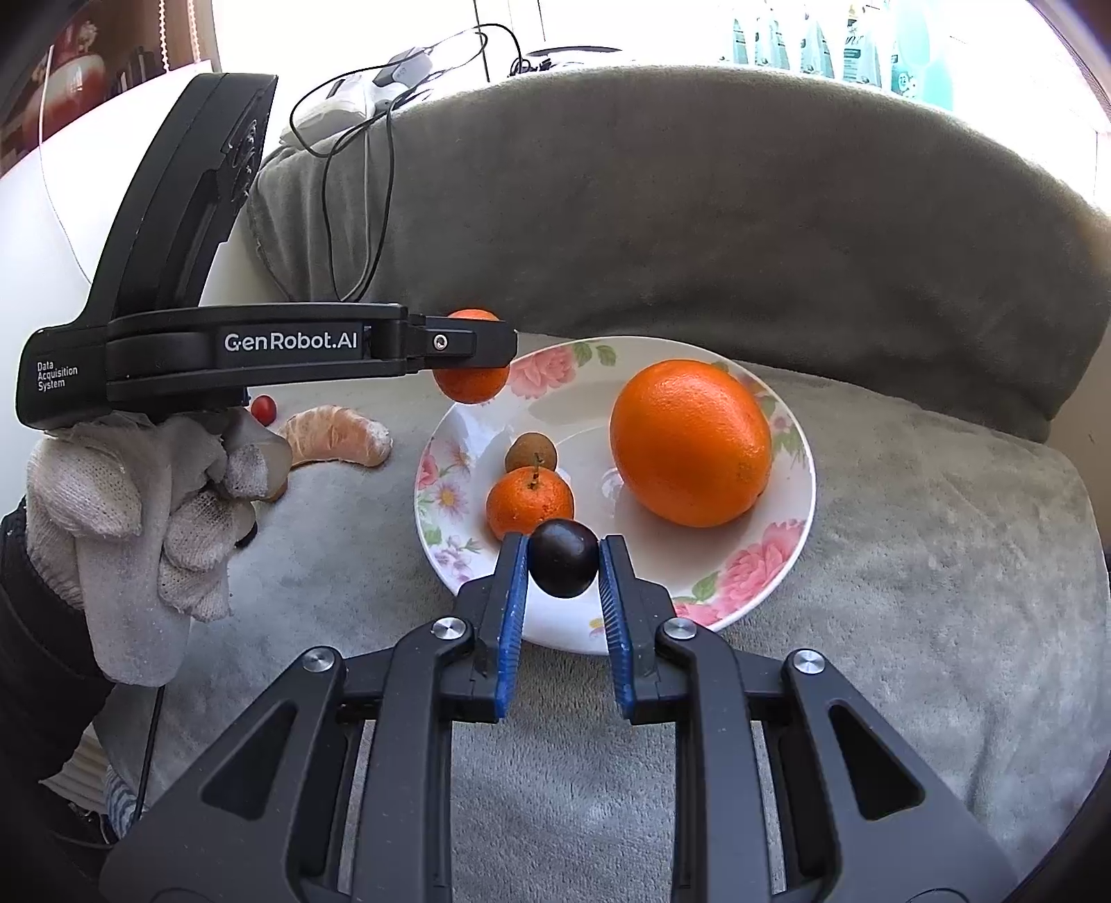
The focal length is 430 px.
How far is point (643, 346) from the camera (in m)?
0.242
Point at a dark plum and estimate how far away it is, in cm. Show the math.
Location: (563, 560)
Edges: (563, 519), (563, 599)
Apparent span = 599 − 519 = 80 px
Physical span ≈ 2.3 cm
Distance = focal length × physical span / apparent span = 430 × 2.3 / 80 = 12.4 cm
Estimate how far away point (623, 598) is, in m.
0.087
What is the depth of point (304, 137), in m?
0.299
